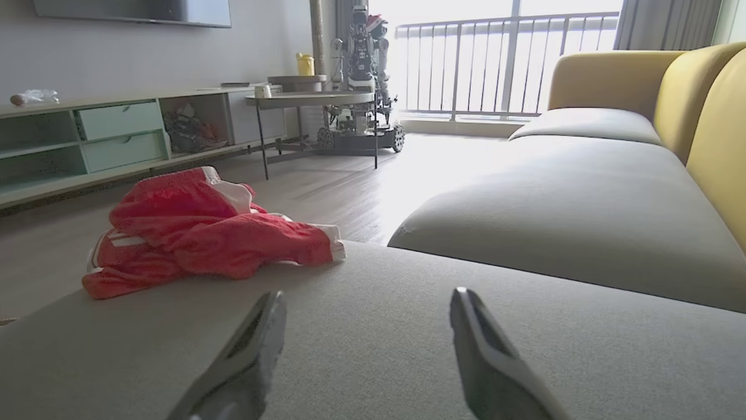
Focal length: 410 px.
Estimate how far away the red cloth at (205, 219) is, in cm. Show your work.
Actual size ≈ 12.6 cm
Endpoints: (198, 168), (213, 274)
Size in the image = √((213 − 198)² + (274 − 168)²) = 107 px
Depth = focal length × actual size / size in the image = 410 × 12.6 / 107 = 48.3 cm
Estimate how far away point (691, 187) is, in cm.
82.7
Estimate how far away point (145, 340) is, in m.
0.370
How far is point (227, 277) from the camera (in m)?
0.463
